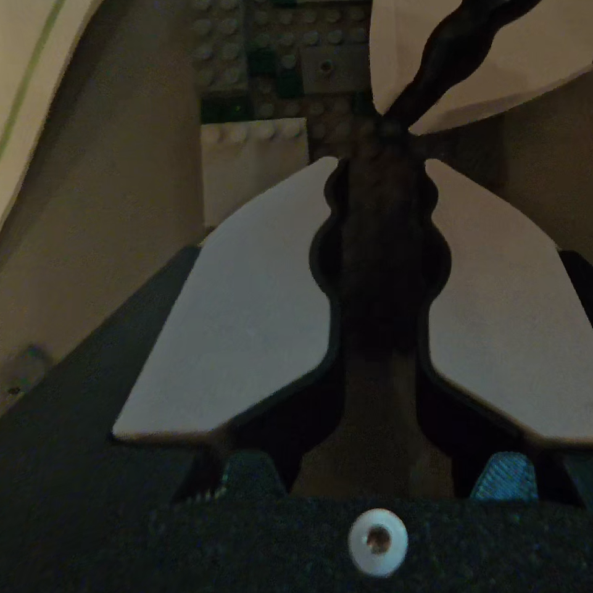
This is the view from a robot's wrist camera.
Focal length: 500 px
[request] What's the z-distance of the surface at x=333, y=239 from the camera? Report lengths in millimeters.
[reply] 102
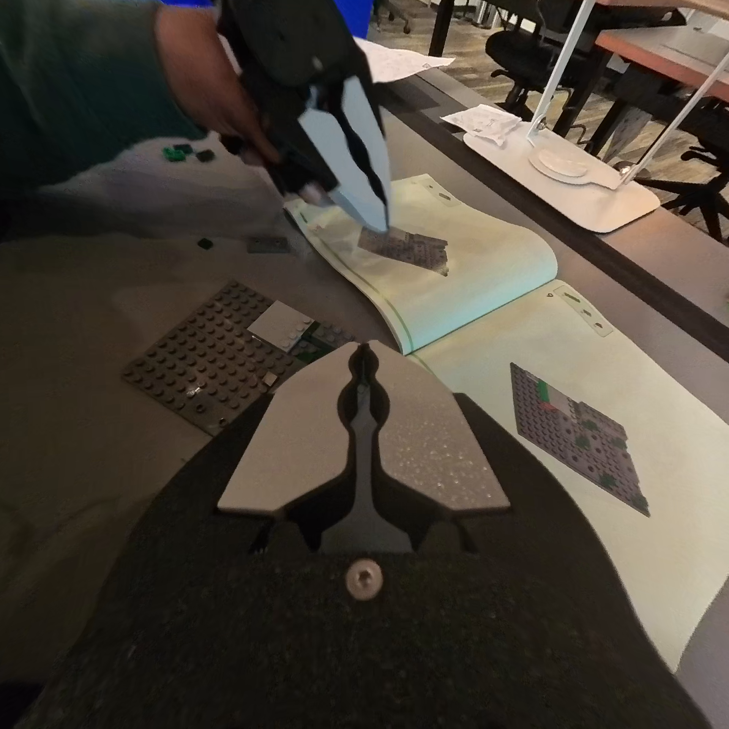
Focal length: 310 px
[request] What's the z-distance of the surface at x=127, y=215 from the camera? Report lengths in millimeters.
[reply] 254
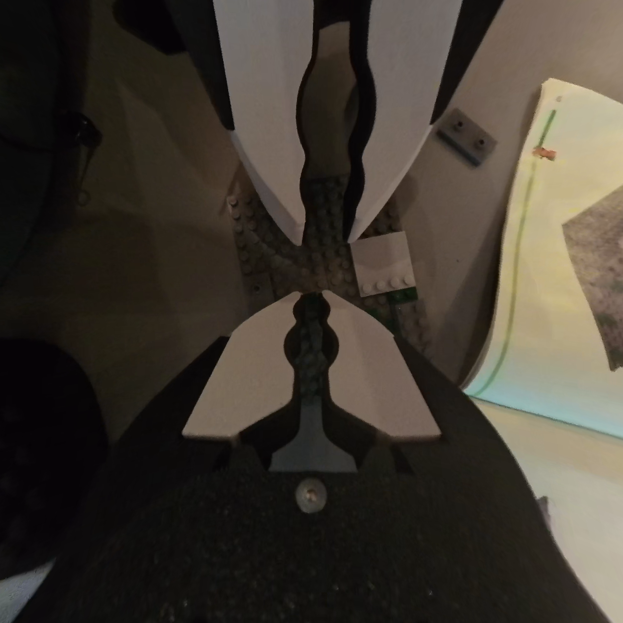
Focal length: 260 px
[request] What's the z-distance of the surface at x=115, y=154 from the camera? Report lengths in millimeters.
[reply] 153
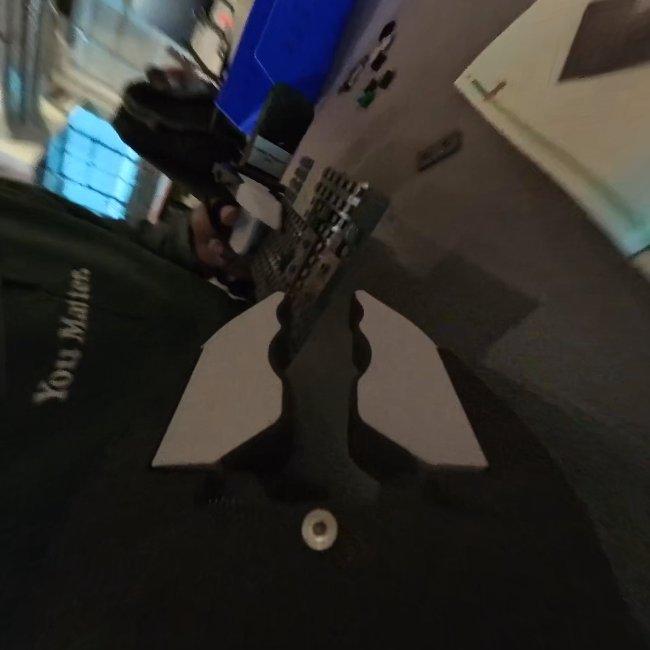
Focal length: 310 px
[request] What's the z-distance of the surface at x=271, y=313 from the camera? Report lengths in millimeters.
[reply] 110
